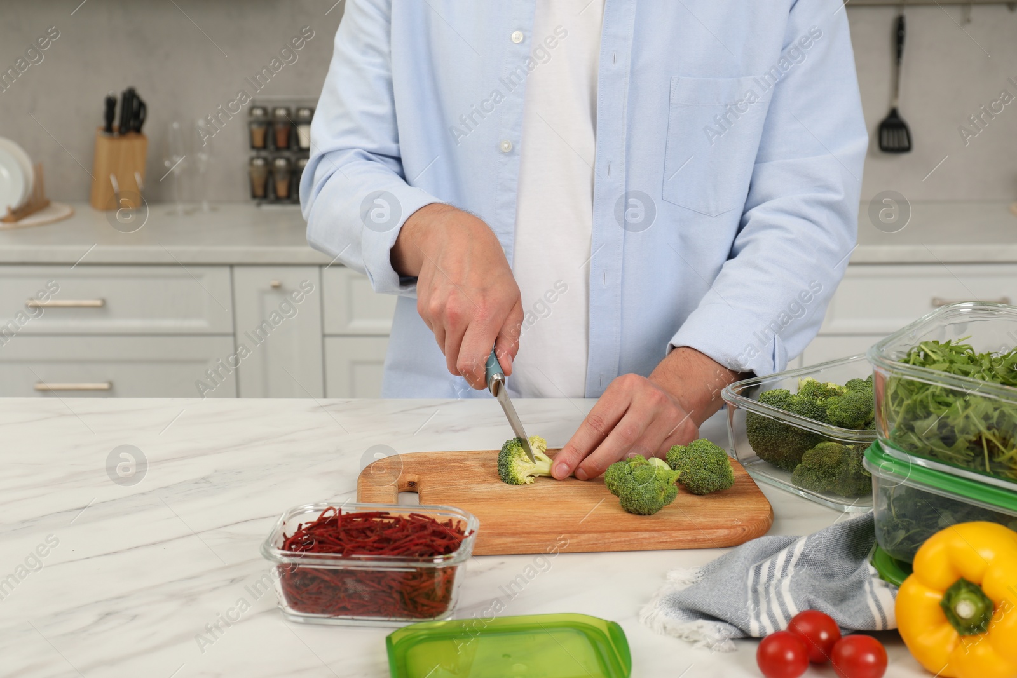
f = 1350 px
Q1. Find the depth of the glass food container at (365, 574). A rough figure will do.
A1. About 1.1 m.

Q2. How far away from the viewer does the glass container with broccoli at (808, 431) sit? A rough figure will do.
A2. Approximately 1.4 m.

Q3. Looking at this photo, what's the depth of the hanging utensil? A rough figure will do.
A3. It's 3.2 m away.

